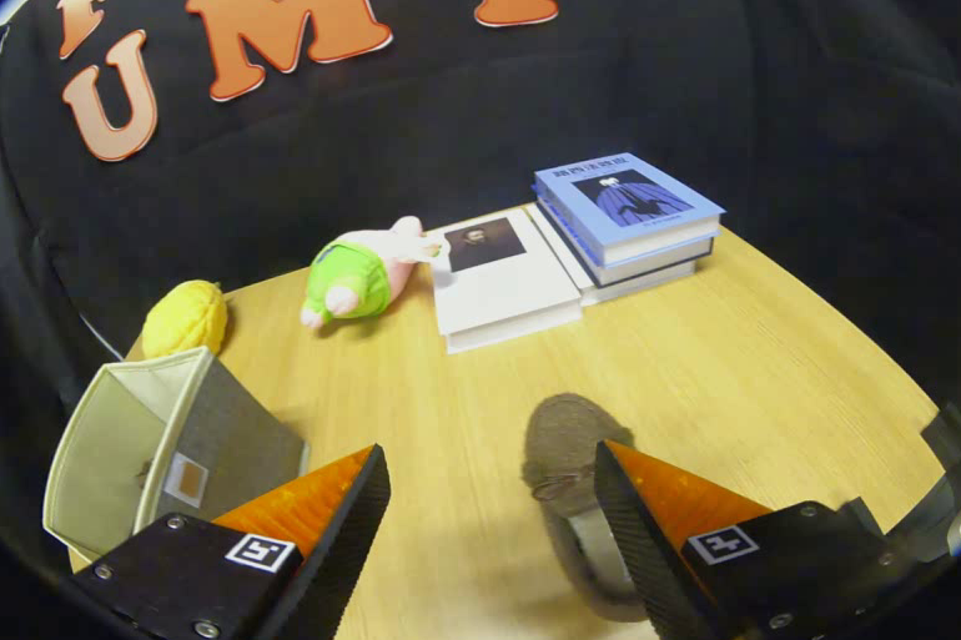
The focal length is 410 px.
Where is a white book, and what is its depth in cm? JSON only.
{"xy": [503, 283], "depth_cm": 48.6}
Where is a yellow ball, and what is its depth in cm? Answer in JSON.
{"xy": [186, 321], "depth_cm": 49.1}
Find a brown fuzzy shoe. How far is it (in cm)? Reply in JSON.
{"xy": [569, 424], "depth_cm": 27.1}
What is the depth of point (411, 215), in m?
0.781
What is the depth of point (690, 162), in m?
0.792
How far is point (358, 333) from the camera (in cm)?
51.2
